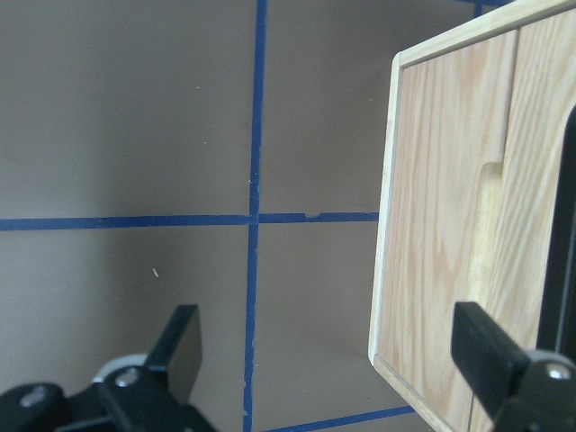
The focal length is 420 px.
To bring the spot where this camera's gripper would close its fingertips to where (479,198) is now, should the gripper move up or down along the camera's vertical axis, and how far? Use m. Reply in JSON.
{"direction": "up", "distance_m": 0.050}

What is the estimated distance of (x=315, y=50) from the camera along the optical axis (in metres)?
0.396

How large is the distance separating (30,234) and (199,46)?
215mm

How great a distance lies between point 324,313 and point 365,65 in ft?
0.836

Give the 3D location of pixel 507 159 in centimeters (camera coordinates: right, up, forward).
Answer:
(14.1, 3.6, 27.9)

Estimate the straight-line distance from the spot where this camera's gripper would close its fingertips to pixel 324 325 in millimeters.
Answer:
296

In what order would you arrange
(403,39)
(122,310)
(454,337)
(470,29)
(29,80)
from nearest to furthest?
(454,337) < (470,29) < (29,80) < (122,310) < (403,39)

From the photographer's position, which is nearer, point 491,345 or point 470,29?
point 491,345

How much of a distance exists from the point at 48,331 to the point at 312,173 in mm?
279

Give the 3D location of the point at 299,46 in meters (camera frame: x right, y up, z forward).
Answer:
(0.004, 0.156, 0.391)

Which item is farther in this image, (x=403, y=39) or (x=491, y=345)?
(x=403, y=39)

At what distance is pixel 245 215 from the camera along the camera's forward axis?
0.402 meters

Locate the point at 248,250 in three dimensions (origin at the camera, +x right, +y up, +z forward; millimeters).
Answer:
(-45, -35, 408)

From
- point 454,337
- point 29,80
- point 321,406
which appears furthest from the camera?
point 321,406

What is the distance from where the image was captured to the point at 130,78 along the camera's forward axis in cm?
35.6

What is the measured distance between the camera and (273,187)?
15.94 inches

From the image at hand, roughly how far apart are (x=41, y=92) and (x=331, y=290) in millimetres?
318

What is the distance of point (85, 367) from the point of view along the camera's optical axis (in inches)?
15.07

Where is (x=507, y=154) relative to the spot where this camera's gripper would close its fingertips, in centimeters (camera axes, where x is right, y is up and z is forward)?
(12.9, 7.9, 12.0)

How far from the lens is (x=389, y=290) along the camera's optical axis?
427mm

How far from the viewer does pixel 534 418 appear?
0.257ft

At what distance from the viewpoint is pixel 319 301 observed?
43.8cm

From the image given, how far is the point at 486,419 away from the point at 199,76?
1.166 ft

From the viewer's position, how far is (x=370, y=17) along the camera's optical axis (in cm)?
40.6

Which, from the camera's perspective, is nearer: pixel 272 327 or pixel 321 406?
pixel 272 327

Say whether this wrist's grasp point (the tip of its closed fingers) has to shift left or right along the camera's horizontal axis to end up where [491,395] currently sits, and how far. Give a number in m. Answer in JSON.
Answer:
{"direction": "right", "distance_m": 0.043}

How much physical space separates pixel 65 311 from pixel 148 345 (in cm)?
7.9
